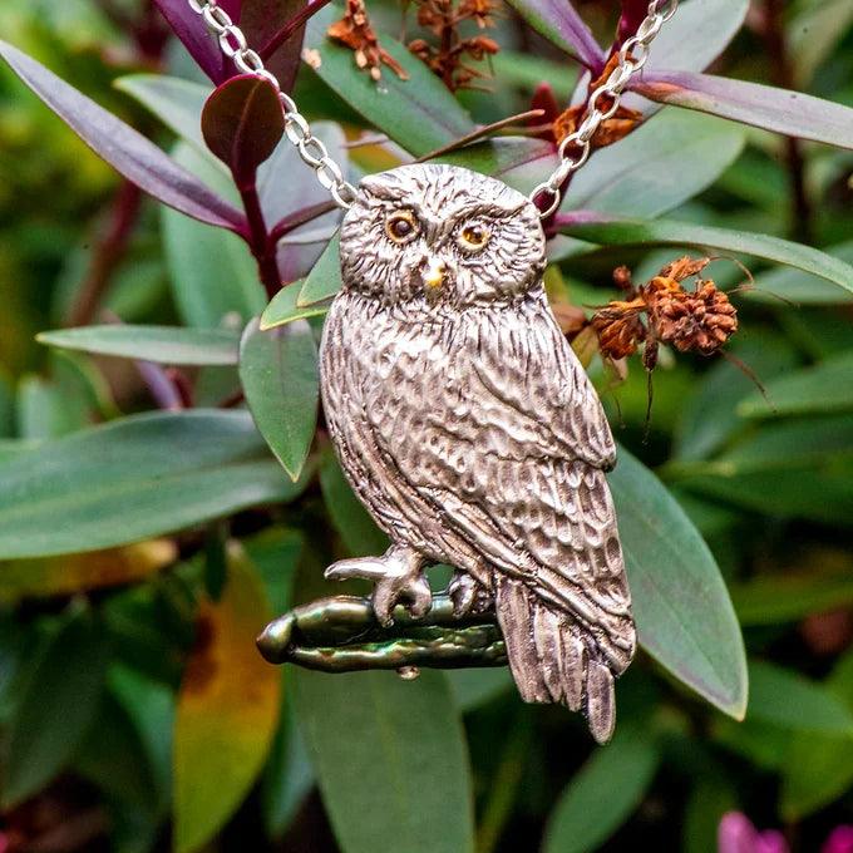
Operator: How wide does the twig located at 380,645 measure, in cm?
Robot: 0.6 cm.
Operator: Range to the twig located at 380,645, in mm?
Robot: 164 mm.
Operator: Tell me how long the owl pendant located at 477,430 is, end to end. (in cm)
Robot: 5.1 cm.
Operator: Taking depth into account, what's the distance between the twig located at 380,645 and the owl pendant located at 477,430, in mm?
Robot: 21 mm.
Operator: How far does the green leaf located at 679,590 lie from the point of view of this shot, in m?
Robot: 0.171 m.
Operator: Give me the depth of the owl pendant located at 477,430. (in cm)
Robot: 16.0 cm.
